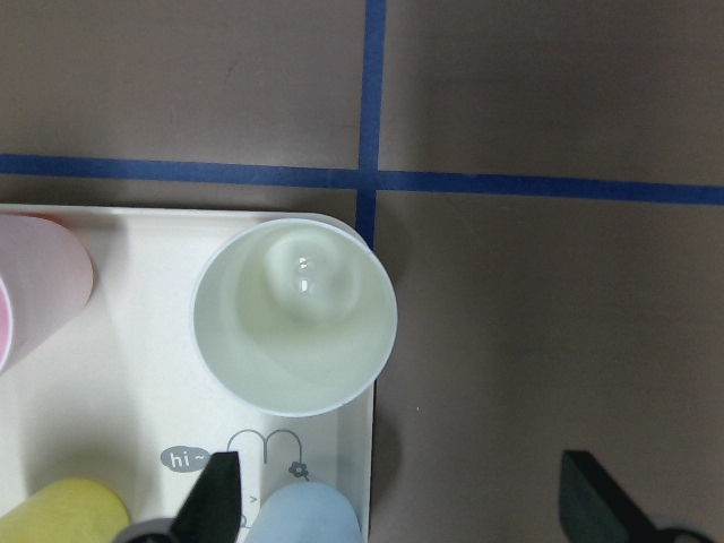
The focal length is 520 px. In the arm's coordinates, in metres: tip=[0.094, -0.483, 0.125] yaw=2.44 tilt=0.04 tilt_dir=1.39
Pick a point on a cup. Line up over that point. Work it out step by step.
Cup: pixel (46, 270)
Going straight down, the gripper lands at: (385, 346)
Error right in the picture ~ -0.147 m
Error up in the picture ~ 0.051 m
Picture right, in the arm's axes = (cos(yaw), sin(yaw)) = (cos(2.44), sin(2.44)) = (-0.764, 0.645)
Picture up, in the arm's axes = (-sin(yaw), cos(yaw)) = (-0.645, -0.764)
Move = error right * picture right + error up * picture up = -0.147 * (-0.764, 0.645) + 0.051 * (-0.645, -0.764) = (0.079, -0.134) m
Goal = tip + move = (0.094, -0.483) + (0.079, -0.134) = (0.173, -0.617) m
Distance to move = sqrt(0.079**2 + (-0.134)**2) = 0.156 m
Lined up before moving (within 0.02 m)? 0.156 >= 0.02, so no
